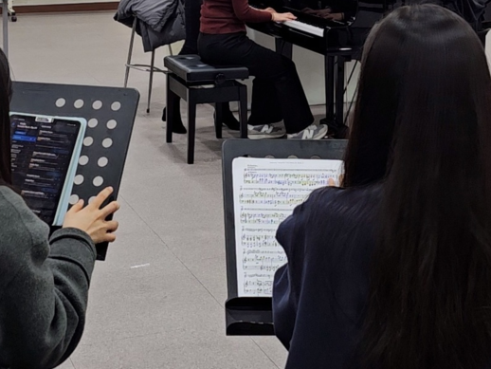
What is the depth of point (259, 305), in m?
1.66
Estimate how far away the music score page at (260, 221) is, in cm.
163.2
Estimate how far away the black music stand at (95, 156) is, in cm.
178.4
